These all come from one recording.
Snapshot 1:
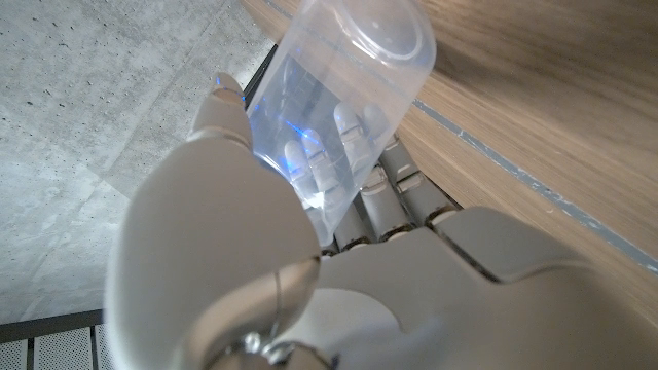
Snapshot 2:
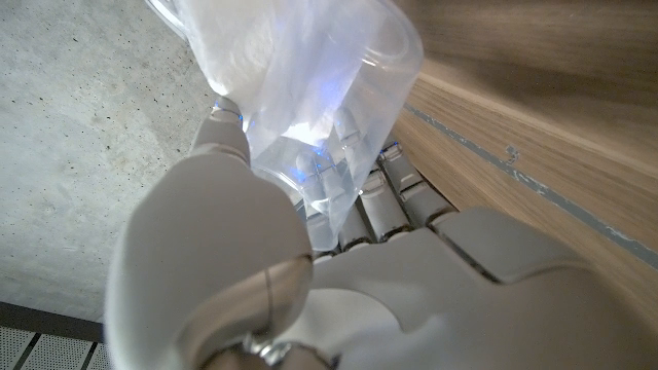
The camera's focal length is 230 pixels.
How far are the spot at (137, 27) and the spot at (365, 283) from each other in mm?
About 828 millimeters.
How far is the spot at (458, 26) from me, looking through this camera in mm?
Depth: 192 millimeters.
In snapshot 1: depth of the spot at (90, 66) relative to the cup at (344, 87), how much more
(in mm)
521 millimeters farther.
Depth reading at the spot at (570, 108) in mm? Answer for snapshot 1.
Around 117 millimeters.
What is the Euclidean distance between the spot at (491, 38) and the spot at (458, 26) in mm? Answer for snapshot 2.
I'd say 35 millimeters.
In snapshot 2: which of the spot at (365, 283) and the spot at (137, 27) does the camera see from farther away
The spot at (137, 27).
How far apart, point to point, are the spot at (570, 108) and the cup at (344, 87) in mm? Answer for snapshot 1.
That's roughly 116 millimeters.
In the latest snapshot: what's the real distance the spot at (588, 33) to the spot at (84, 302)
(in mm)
The distance is about 1616 millimeters.
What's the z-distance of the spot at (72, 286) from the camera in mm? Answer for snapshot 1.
Roughly 1046 millimeters from the viewpoint.
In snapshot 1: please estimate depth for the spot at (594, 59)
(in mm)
The camera is 93 millimeters from the spot at (594, 59).
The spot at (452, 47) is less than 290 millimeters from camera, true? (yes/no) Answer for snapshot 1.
yes
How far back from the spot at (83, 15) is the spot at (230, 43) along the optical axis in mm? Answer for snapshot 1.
The spot at (230, 43) is farther by 214 millimeters.
